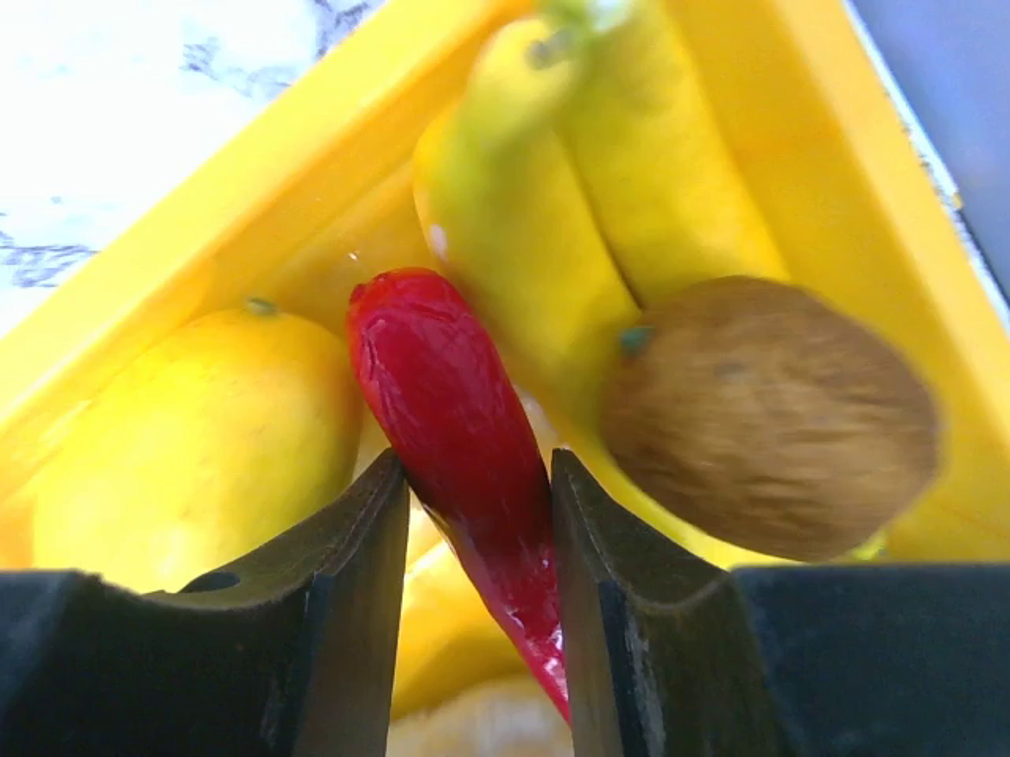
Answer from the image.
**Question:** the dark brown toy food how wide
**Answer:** 0.056 m

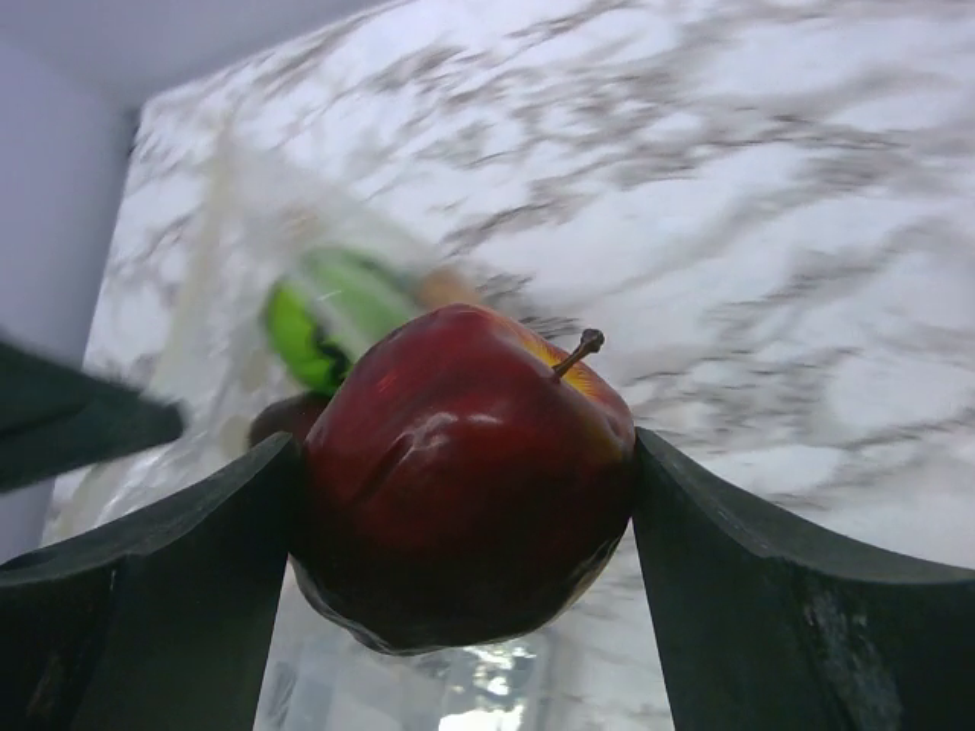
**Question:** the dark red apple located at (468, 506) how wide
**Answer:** 0.070 m

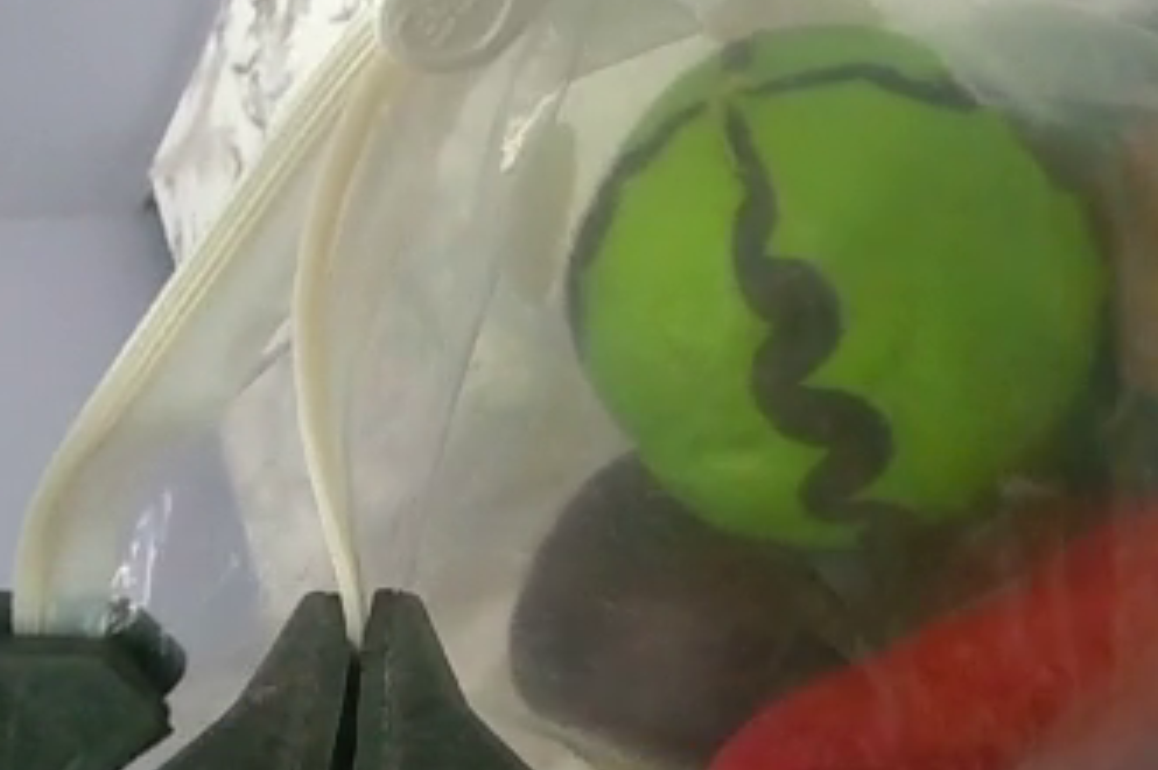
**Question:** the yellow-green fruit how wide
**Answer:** 0.072 m

